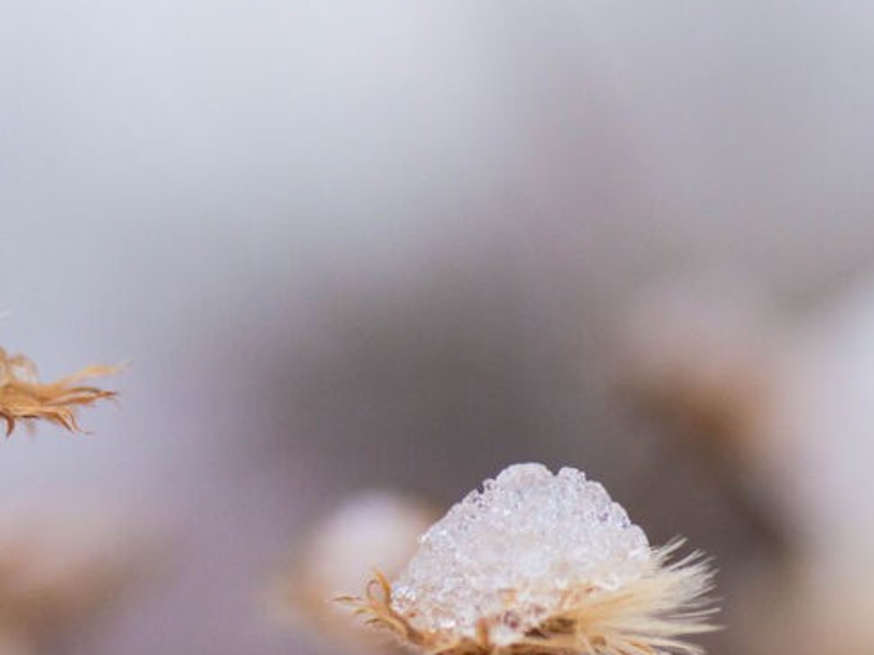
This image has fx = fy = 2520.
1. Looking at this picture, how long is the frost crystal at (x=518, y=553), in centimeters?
1.0 centimeters
